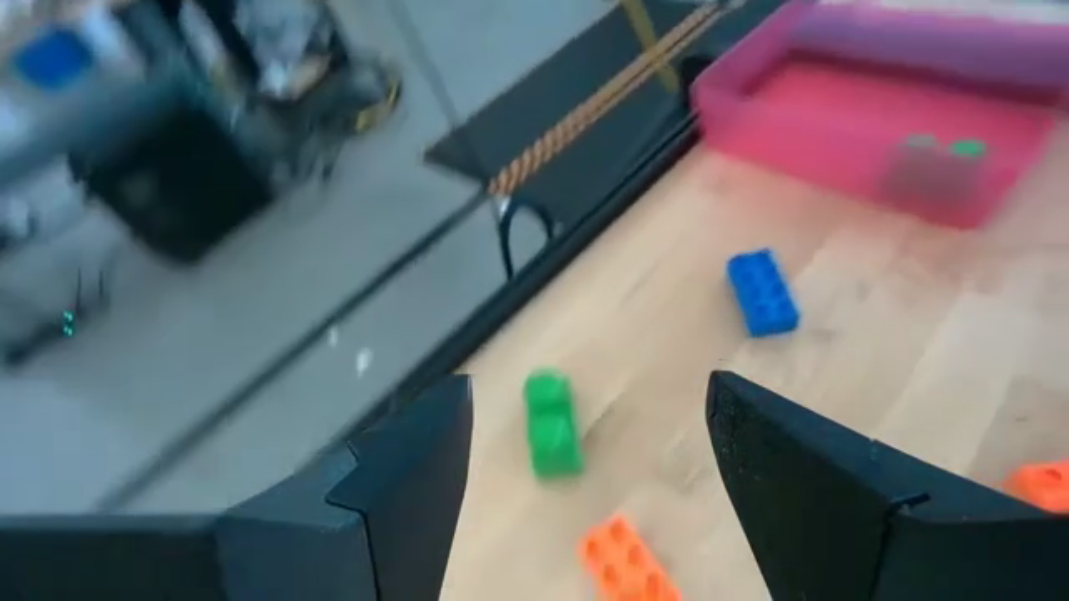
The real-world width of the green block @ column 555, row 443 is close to 3.0 centimeters.
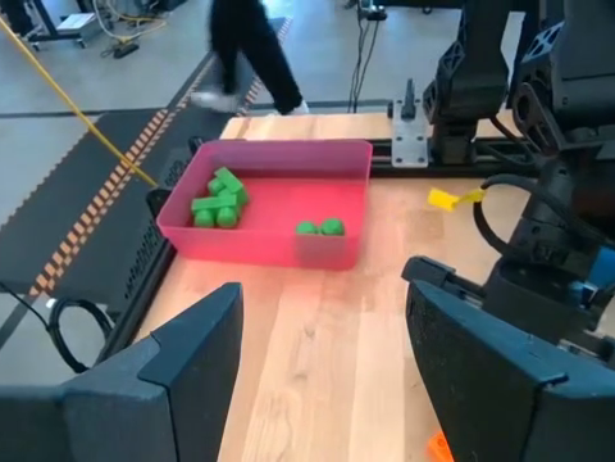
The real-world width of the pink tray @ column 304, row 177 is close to 26.0 centimeters.
